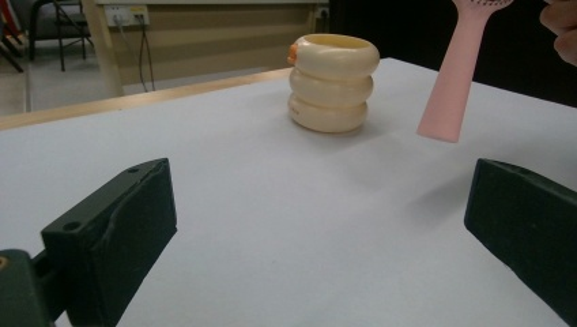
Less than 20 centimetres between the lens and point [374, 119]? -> No
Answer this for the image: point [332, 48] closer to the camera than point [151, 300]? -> No
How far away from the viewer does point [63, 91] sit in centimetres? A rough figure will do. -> ~216 centimetres
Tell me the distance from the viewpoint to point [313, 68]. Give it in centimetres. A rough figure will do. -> ~32 centimetres
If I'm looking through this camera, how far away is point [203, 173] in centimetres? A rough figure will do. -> ~28 centimetres
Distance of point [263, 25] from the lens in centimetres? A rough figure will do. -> ~160 centimetres
